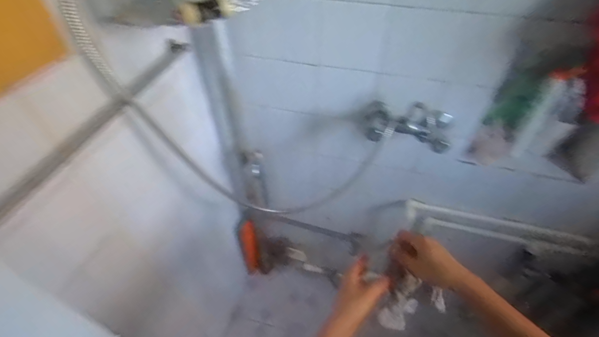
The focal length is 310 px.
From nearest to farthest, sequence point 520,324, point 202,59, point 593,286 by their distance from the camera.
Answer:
point 520,324 → point 202,59 → point 593,286

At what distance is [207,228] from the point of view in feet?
3.374

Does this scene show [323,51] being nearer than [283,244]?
Yes

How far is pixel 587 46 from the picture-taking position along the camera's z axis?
58.4 centimetres

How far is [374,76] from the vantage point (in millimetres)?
726

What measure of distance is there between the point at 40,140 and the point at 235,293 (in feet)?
3.279

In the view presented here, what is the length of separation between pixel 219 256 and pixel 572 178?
1.115 metres

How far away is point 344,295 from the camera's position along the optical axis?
0.477m

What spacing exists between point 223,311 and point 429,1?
1.225 metres

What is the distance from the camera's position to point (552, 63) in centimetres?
65.3

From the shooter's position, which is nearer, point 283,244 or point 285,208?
point 285,208

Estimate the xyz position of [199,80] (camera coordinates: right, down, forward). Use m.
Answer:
(-0.255, -0.224, 0.792)

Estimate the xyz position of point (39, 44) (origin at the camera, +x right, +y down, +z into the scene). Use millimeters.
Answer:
(-316, -151, 382)

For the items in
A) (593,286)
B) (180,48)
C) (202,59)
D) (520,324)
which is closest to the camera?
(520,324)

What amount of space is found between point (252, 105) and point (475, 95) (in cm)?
57.3

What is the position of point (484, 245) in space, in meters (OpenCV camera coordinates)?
(0.608, 0.254, 1.009)

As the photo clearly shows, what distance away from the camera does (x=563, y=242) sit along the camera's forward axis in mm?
921

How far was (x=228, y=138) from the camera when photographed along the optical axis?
3.130 feet

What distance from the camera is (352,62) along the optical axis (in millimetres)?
791

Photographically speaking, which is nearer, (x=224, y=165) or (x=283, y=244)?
(x=224, y=165)

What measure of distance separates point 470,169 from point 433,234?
0.292m

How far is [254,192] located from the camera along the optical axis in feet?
3.583

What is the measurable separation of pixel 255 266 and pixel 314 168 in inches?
22.35
